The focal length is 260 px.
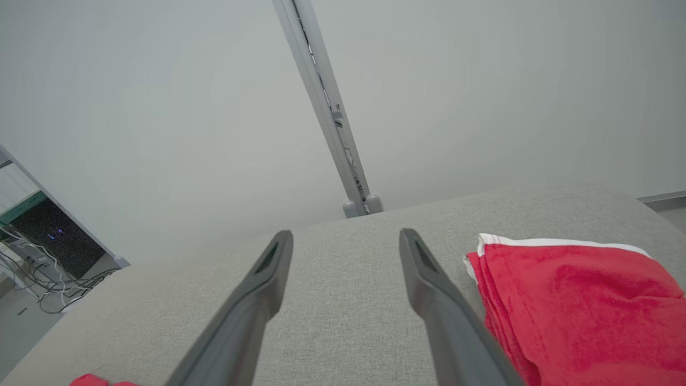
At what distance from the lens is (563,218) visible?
0.328m

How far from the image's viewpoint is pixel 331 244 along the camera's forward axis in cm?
42.3

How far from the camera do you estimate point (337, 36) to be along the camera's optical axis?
0.540 metres

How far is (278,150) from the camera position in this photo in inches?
27.18

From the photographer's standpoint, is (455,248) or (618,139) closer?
(455,248)

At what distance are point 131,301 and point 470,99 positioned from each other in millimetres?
799

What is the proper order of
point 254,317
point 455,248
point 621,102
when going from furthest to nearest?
point 621,102
point 455,248
point 254,317

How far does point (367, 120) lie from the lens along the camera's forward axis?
2.073ft

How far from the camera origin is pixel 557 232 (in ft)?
1.013

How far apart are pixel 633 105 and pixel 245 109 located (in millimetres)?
858

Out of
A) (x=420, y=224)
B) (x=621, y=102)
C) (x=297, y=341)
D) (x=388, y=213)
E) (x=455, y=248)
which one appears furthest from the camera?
(x=621, y=102)

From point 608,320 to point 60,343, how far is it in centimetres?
79.2

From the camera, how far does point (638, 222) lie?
0.291 meters

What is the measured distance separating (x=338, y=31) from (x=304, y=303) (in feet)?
1.733

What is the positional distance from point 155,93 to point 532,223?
0.821m

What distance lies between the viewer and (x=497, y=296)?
217mm

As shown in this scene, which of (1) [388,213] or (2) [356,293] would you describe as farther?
(1) [388,213]

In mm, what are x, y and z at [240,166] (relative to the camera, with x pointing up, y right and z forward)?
(130, -283, 727)

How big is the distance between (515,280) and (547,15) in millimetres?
543

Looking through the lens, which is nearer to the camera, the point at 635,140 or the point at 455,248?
the point at 455,248

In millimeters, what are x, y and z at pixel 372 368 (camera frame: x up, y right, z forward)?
(-145, 28, 246)

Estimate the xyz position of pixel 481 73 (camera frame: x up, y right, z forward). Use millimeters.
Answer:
(292, 287, 541)

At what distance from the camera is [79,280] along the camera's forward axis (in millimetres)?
1363
